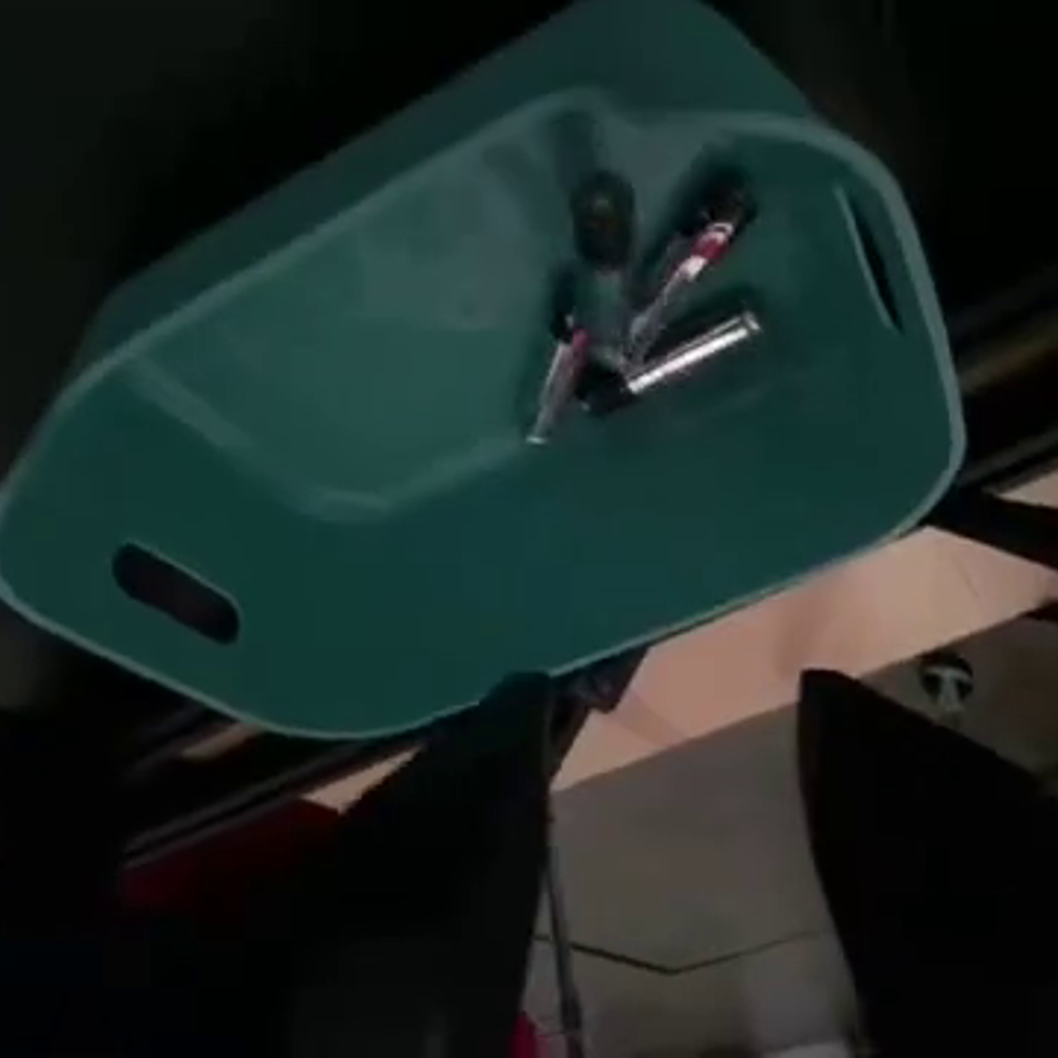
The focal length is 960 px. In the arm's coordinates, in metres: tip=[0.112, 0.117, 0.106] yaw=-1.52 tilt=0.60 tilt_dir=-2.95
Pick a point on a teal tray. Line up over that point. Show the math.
Teal tray: at (368, 559)
Where the gripper would land: (588, 171)
Offset right in the picture ≈ -0.052 m
Offset up in the picture ≈ -0.085 m
Picture right, in the arm's axes = (cos(yaw), sin(yaw)) = (cos(-1.52), sin(-1.52)) = (0.051, -0.999)
Picture up, in the arm's axes = (-sin(yaw), cos(yaw)) = (0.999, 0.051)
Move = offset right · picture right + offset up · picture up = -0.052 · (0.051, -0.999) + (-0.085) · (0.999, 0.051) = (-0.088, 0.048) m
Target = tip + move = (0.112, 0.117) + (-0.088, 0.048) = (0.024, 0.165) m
Length of the move = √((-0.088)² + 0.048²) = 0.100 m
Lined up already (within 0.02 m)? 0.100 ≥ 0.02, so no
